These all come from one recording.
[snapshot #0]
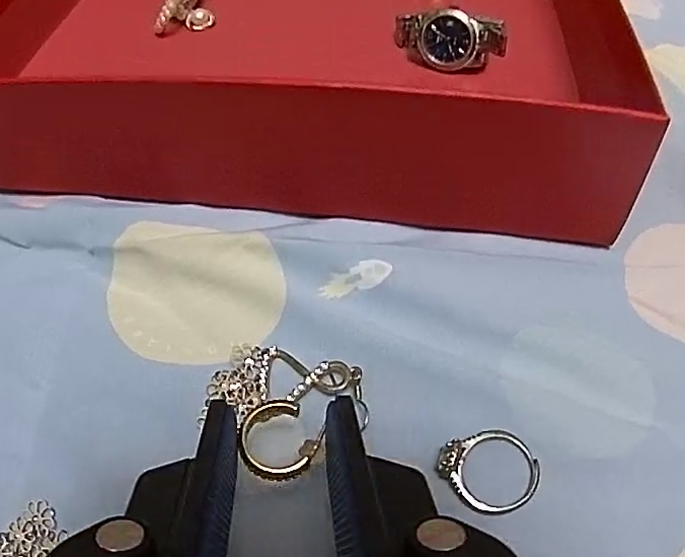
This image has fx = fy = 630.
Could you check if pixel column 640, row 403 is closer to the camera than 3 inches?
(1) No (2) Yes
(1)
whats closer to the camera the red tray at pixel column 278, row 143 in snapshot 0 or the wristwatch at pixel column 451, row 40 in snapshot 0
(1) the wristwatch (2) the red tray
(2)
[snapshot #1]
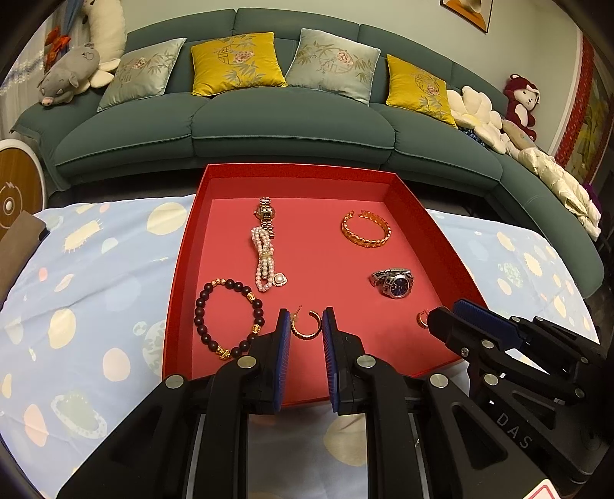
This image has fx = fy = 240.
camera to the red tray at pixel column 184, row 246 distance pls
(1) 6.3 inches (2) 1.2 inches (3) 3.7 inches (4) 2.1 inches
(1)
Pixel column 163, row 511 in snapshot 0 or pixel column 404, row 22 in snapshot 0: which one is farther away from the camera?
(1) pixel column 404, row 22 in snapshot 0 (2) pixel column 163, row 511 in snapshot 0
(1)
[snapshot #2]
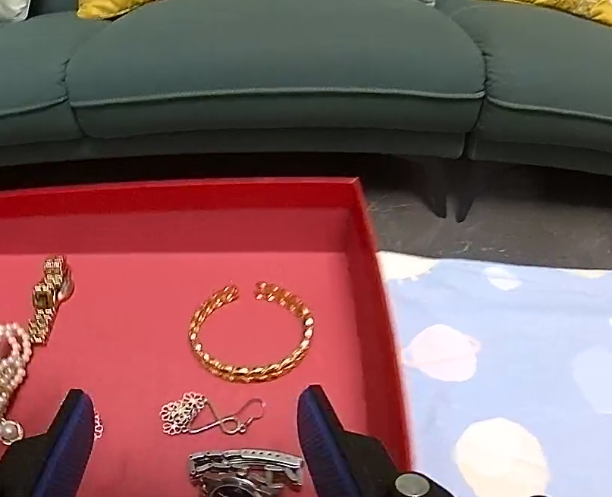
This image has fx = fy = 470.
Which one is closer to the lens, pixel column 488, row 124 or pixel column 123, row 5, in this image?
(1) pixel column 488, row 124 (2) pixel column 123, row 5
(1)
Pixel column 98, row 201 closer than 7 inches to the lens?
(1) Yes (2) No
(2)
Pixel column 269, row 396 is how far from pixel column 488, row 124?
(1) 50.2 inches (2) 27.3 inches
(2)
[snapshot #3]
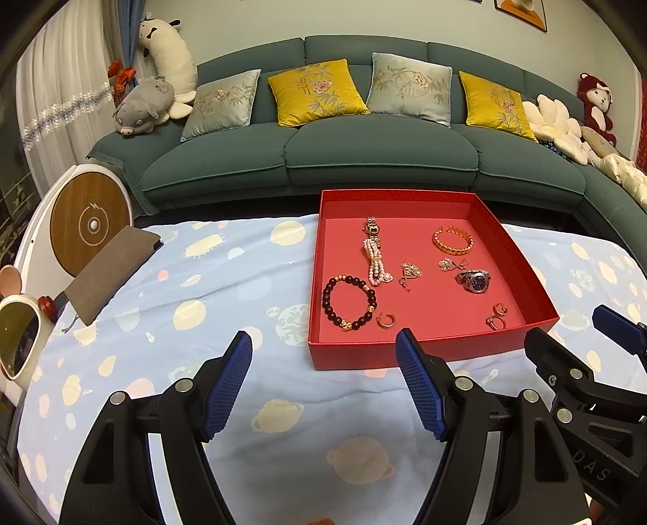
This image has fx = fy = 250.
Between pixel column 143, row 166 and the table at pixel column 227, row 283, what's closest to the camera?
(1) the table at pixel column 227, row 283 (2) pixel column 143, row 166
(1)
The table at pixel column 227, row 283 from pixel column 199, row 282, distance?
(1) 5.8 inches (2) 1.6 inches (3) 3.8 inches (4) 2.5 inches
(2)
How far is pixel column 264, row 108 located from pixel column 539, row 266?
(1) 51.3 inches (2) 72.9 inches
(1)
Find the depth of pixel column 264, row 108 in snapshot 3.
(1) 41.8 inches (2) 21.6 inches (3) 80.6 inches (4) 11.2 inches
(1)
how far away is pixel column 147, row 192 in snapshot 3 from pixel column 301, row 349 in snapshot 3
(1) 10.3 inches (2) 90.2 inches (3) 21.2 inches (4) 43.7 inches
(4)
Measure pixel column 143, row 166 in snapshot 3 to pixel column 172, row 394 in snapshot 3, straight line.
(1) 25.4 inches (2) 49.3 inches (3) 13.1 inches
(2)
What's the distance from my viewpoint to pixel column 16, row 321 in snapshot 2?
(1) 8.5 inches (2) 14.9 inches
(1)
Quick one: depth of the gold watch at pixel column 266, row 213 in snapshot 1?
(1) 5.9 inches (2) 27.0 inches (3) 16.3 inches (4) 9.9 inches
(4)
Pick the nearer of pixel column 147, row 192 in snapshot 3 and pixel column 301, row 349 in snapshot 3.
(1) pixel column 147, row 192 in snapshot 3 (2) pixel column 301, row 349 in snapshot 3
(2)
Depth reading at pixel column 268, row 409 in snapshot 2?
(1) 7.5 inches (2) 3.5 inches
(1)
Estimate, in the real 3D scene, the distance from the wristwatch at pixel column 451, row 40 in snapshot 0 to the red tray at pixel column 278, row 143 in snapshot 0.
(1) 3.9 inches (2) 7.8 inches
(1)
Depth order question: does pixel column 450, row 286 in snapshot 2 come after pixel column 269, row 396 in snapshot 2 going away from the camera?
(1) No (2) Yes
(2)
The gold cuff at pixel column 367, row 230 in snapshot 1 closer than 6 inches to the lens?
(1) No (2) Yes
(1)
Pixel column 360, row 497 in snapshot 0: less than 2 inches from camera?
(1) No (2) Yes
(1)
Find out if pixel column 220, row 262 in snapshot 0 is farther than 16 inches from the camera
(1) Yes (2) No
(2)
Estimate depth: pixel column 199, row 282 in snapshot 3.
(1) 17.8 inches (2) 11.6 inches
(2)
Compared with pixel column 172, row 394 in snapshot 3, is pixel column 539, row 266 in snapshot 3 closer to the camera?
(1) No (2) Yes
(1)
